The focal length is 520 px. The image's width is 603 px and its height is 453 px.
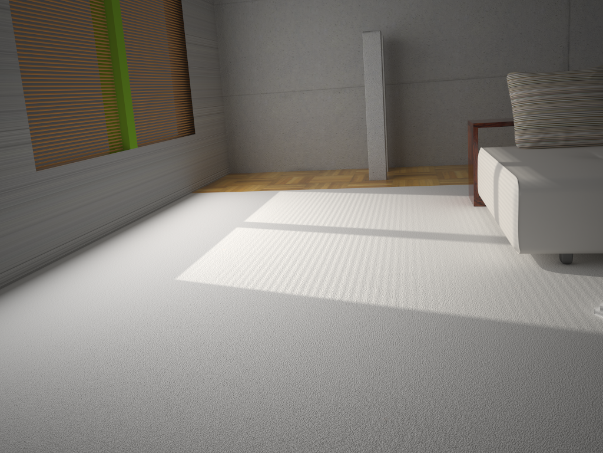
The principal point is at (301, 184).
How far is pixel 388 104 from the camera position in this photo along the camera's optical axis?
6829 mm

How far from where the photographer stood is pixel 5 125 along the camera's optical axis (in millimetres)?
3324

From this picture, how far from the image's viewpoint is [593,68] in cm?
416

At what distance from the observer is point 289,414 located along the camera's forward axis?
1.78m

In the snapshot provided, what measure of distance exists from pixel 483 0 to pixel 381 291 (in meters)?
4.91

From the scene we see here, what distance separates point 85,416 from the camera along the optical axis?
185cm

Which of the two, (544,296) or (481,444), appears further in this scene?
(544,296)

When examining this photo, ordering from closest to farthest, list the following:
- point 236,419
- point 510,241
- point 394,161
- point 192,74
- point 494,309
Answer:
1. point 236,419
2. point 494,309
3. point 510,241
4. point 192,74
5. point 394,161

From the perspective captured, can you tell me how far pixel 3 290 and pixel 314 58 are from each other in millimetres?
4800

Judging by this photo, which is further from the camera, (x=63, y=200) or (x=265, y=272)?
(x=63, y=200)

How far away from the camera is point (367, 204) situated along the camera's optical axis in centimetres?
488

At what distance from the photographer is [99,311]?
2.79 metres

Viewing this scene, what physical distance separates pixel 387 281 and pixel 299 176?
3.96 m

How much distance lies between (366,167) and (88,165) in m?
3.87

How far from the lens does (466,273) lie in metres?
2.96

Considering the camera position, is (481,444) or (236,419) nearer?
(481,444)

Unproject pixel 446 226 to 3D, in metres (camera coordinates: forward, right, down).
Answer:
(3.95, 1.10, 0.31)

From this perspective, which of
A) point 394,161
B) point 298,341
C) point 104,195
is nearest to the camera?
point 298,341

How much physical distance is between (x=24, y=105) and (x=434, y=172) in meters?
4.52

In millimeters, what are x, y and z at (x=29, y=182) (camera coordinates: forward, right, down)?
(3518, -1841, -15)

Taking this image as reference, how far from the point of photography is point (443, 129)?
6751mm

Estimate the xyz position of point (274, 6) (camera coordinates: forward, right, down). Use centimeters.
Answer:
(688, -35, -236)

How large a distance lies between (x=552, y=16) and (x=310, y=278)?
5.07 m
